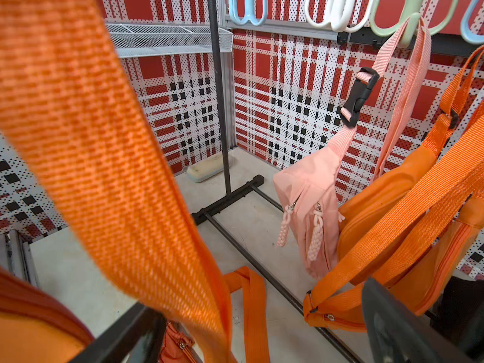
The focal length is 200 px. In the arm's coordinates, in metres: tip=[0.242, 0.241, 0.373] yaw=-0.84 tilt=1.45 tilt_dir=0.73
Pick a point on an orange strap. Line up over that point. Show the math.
Orange strap: pixel (464, 173)
Going straight down, the gripper lands: below the picture
Error right in the picture: about 0.195 m
Error up in the picture: about 0.118 m
Picture right, in the arm's axes = (cos(yaw), sin(yaw)) = (cos(-0.84), sin(-0.84)) = (0.667, -0.745)
Picture up, in the arm's axes = (-sin(yaw), cos(yaw)) = (0.745, 0.667)
Move = error right * picture right + error up * picture up = 0.195 * (0.667, -0.745) + 0.118 * (0.745, 0.667) = (0.218, -0.067) m
New position = tip + move = (0.242, 0.241) + (0.218, -0.067) = (0.460, 0.174) m
Length of the move = sqrt(0.218^2 + (-0.067)^2) = 0.228 m
Lined up already (within 0.02 m)? 0.228 >= 0.02, so no
